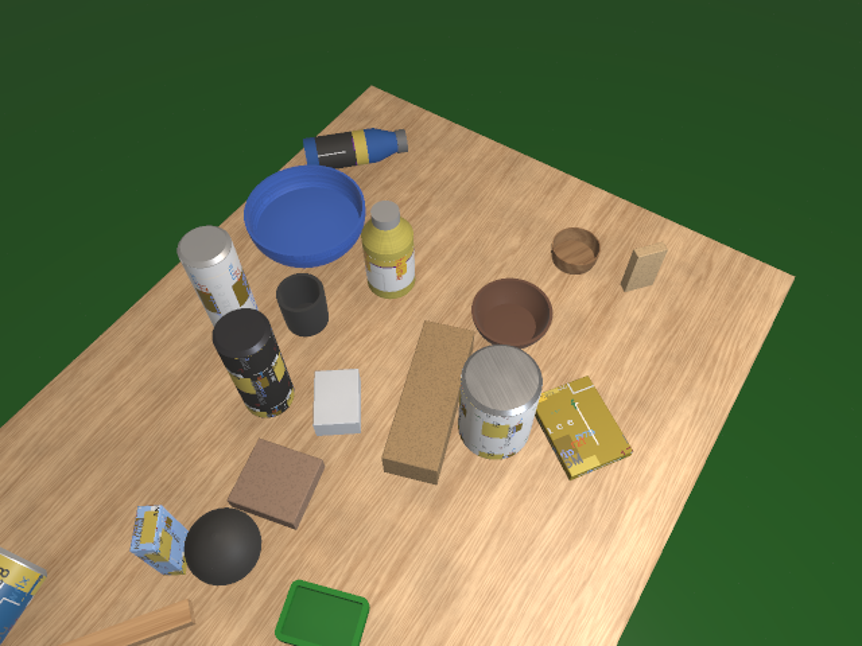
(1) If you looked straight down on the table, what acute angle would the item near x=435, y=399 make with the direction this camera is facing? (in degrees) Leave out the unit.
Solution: 15
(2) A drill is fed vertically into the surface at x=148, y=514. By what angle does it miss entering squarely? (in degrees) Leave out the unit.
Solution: 0
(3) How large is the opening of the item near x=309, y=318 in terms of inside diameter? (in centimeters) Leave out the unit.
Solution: 4.4
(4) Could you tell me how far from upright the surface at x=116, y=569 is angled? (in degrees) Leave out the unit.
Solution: 90
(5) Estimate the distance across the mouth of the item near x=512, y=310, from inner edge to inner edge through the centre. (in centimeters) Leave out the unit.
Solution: 8.2
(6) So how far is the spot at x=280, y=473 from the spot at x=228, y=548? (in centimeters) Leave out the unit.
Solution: 9.6
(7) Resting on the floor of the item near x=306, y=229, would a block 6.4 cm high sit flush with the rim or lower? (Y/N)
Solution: N.
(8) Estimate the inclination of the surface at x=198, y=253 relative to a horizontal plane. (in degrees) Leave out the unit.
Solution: 0
